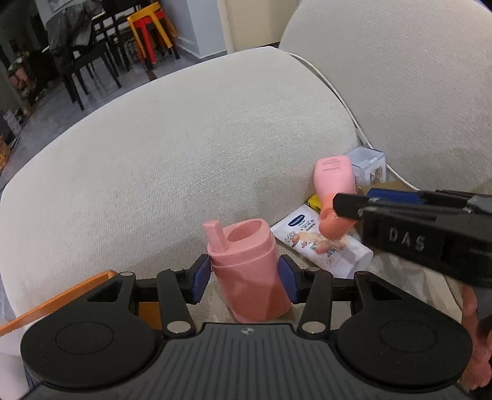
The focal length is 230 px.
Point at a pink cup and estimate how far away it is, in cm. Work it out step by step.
Position in the image: (243, 252)
Edges: (216, 275), (278, 261)
Size in the image = sqrt((278 - 216)**2 + (275 - 261)**2) = 64 px
Physical size ~ 3.8 cm
Distance = focal length * physical size / size in the image = 230 * 3.8 / 64 = 13.7 cm
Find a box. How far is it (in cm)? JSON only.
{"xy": [368, 161], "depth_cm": 22.1}
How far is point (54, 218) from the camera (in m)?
0.204
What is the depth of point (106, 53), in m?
1.240
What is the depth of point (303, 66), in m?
0.281
